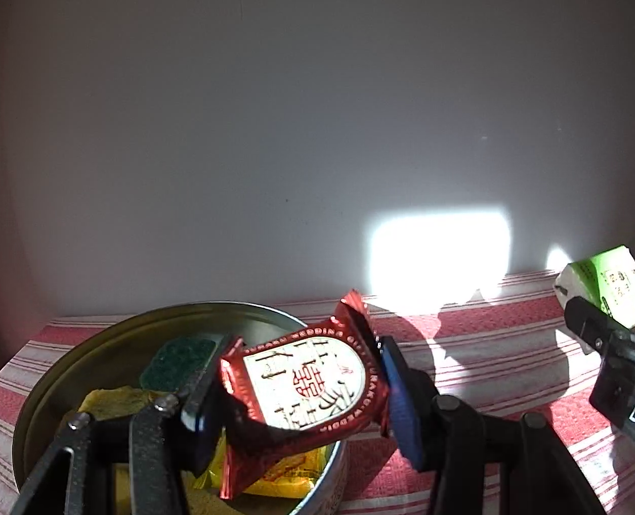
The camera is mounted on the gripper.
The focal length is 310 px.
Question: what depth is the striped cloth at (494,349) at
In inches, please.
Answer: Roughly 10.7 inches

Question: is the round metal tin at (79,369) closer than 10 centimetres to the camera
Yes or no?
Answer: No

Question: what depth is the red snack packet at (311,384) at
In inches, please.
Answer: Roughly 3.7 inches

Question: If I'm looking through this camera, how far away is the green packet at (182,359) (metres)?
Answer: Roughly 0.225 metres

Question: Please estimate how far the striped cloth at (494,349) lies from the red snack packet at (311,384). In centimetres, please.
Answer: Roughly 26.2 centimetres

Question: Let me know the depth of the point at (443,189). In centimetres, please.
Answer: Roughly 37.4 centimetres

